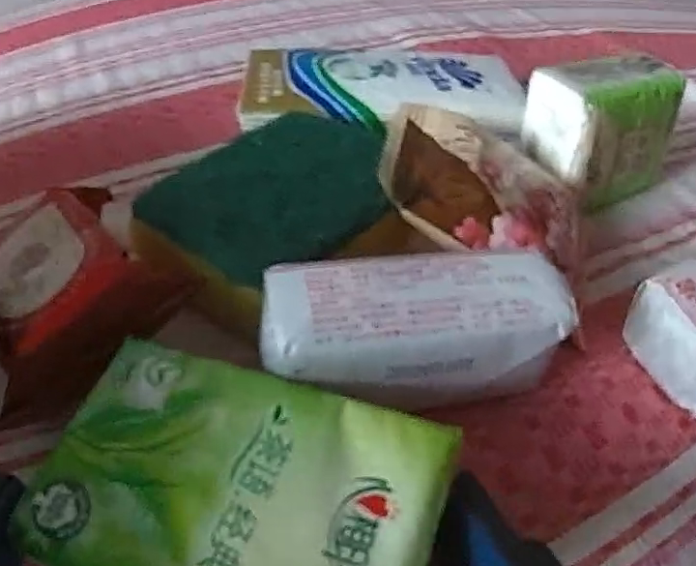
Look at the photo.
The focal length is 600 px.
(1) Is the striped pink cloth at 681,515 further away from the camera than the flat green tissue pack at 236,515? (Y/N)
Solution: Y
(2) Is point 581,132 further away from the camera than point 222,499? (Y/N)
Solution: Y
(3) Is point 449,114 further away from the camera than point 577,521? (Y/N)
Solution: Y
